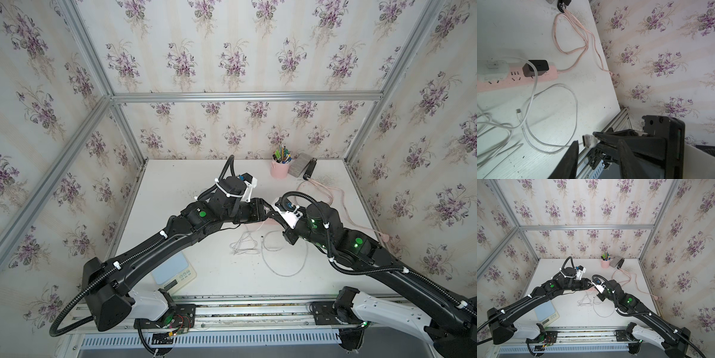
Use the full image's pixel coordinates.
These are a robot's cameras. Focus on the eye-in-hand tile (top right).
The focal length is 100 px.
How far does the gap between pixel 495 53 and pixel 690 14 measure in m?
0.722

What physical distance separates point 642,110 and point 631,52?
36.3 cm

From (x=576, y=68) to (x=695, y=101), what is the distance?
1.972 feet

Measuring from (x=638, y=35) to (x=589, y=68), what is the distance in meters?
0.342

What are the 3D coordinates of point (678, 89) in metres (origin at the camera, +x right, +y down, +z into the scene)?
(0.435, 0.000, 0.513)

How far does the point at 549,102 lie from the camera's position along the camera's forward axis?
0.345 meters

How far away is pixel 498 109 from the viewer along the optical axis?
254 millimetres

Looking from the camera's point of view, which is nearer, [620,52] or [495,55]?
[495,55]

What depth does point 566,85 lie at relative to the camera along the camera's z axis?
0.401 metres

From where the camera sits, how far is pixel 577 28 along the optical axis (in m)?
0.497

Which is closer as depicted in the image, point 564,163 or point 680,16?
point 564,163

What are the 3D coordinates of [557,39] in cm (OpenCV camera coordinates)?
(-15.4, -18.9, 40.5)

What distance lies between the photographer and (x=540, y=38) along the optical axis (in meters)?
0.357

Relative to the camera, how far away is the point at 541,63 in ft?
0.881

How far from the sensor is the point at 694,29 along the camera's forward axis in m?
0.422

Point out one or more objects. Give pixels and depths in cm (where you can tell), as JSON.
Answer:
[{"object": "pink power strip", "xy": [509, 80], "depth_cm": 25.6}, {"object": "black charger", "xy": [542, 66], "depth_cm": 27.0}, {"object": "white cable", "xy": [576, 107]}, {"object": "white charger", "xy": [491, 71], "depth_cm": 19.4}, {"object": "flat metal plug", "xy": [587, 140], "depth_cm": 10.6}]

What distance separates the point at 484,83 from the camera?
0.740 feet

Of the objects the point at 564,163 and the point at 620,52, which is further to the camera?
the point at 620,52
